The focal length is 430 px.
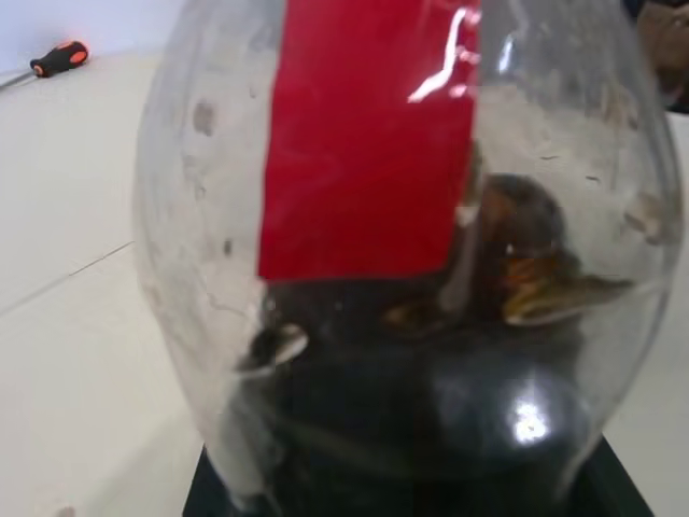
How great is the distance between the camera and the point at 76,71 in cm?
51.2

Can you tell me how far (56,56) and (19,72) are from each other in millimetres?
45

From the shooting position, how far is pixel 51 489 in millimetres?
134

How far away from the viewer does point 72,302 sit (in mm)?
200

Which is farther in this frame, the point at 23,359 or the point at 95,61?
the point at 95,61

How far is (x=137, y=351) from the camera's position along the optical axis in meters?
0.178

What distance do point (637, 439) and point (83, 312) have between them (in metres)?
0.234

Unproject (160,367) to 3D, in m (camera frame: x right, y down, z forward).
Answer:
(-0.074, 0.043, 0.172)

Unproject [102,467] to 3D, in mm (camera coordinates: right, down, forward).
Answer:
(-80, 69, 140)

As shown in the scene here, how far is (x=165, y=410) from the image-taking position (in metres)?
0.157

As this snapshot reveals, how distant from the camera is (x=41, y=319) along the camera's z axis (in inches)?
7.49

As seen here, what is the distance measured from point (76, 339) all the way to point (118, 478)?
7.2cm

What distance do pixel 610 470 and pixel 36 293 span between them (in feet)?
0.772

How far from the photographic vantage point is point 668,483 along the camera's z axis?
0.461 feet

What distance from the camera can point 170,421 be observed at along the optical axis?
0.154m

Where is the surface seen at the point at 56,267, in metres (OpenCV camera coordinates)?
(-0.149, 0.003, 0.219)

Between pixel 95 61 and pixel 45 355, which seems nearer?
pixel 45 355

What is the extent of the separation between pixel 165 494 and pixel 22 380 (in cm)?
8.0

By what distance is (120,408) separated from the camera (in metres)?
0.157

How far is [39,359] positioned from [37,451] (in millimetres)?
44
